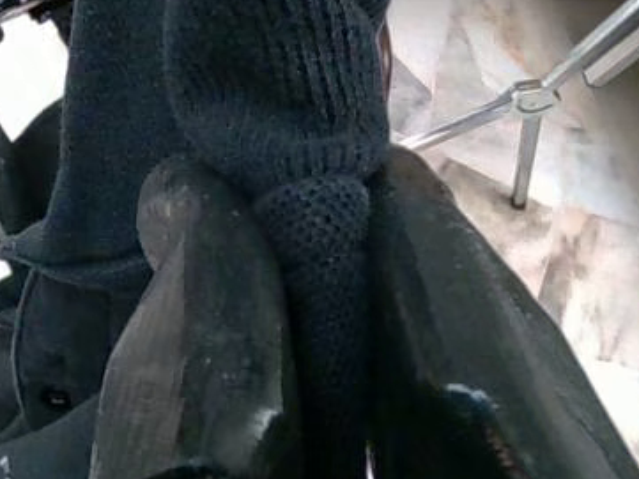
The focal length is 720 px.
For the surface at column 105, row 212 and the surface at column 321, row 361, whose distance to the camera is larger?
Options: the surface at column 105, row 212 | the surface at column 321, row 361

the surface at column 105, row 212

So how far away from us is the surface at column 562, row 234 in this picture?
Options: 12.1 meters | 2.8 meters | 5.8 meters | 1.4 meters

1.4 meters

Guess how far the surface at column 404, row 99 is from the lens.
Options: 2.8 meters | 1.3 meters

1.3 meters

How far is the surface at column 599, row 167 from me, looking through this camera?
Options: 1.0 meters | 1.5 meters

1.5 meters

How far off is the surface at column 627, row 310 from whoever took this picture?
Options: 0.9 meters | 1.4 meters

1.4 meters

